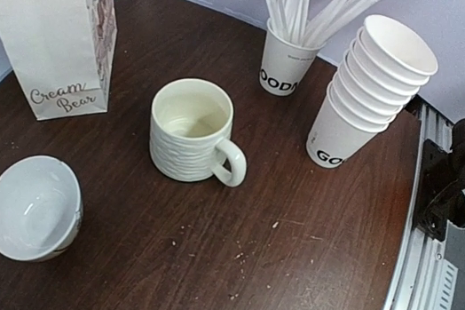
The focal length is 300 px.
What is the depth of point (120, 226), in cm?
33.6
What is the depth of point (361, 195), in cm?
39.8
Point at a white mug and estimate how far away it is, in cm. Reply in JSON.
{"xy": [191, 146], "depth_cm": 30.4}
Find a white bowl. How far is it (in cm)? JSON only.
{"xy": [34, 205], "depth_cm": 31.1}
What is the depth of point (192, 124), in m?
0.397
